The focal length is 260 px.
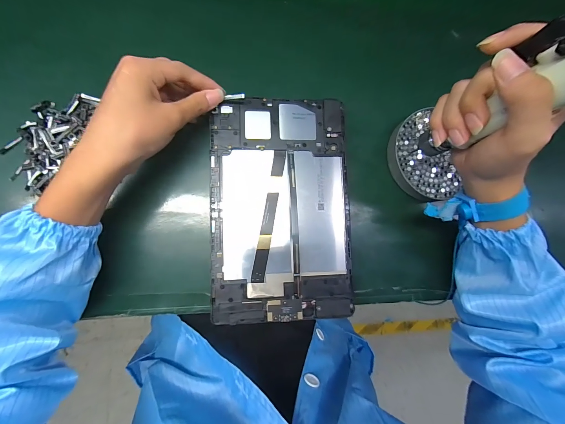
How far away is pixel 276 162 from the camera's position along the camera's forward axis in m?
0.282

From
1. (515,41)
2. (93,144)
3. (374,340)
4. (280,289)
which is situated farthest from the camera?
(374,340)

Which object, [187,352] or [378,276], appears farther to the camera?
[187,352]

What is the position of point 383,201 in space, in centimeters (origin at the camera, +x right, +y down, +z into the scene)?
(12.6, -1.2, 32.0)

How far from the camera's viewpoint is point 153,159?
0.296 m

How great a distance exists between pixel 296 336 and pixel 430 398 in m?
0.988

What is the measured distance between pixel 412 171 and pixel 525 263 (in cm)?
14.1

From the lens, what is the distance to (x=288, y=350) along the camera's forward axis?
413 millimetres

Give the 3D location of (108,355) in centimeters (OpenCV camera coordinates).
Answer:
(-65.6, 54.0, 96.8)

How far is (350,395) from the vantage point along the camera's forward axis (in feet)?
0.948

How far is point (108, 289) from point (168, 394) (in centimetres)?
14.2

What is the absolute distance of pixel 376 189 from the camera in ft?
1.054

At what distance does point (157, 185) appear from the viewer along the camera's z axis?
30.2cm

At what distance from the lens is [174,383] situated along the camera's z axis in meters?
0.329

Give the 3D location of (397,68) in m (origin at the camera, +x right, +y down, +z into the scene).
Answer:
(0.139, -0.173, 0.311)

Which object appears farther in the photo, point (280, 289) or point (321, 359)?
point (321, 359)

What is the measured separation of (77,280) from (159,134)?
0.142 m

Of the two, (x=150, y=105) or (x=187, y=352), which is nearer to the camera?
(x=150, y=105)

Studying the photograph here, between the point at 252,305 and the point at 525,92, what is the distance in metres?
0.269

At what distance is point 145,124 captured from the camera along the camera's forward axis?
214mm

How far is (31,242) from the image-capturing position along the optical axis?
197 mm

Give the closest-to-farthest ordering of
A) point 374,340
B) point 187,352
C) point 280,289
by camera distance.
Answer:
point 280,289
point 187,352
point 374,340

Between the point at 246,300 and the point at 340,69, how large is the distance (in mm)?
300
